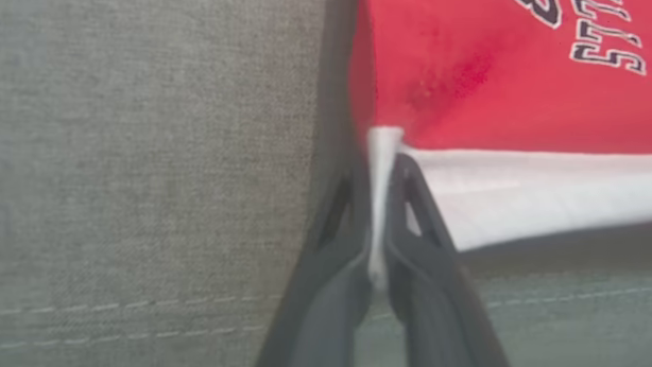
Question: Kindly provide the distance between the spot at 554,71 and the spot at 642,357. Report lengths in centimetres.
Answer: 8.9 cm

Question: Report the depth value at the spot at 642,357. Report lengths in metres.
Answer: 0.153 m

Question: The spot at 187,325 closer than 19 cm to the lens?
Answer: yes

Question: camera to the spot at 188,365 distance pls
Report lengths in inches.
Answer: 4.8 in

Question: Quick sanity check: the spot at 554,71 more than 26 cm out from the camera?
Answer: no

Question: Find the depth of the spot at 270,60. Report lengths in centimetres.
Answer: 13.9 cm

